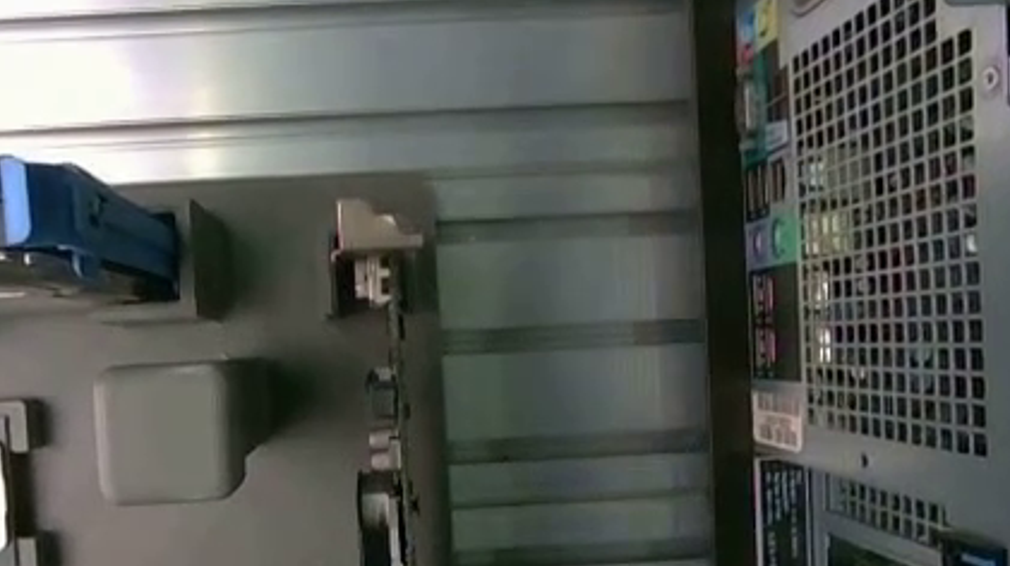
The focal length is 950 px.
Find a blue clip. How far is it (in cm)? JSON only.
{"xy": [58, 212], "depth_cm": 18.4}
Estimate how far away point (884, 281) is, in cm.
24.1
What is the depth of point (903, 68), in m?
0.226
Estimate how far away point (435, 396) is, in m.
0.339
